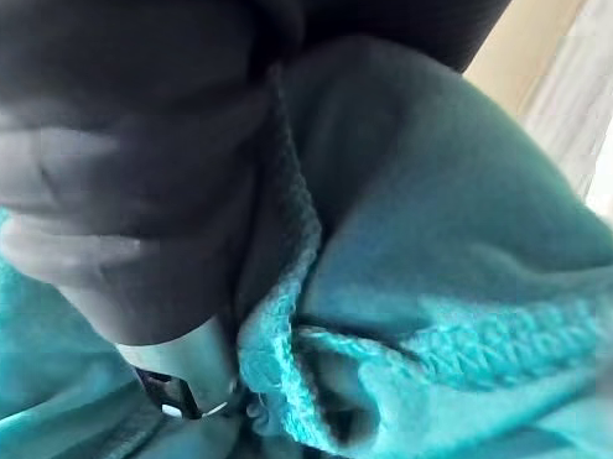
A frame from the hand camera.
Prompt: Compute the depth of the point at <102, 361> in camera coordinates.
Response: Maybe 79 mm.

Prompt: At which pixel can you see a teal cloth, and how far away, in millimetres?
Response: <440, 329>, 63 mm

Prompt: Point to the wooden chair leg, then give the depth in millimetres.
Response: This image doesn't seem to have a wooden chair leg in it.

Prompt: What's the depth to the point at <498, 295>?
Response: It's roughly 64 mm from the lens.

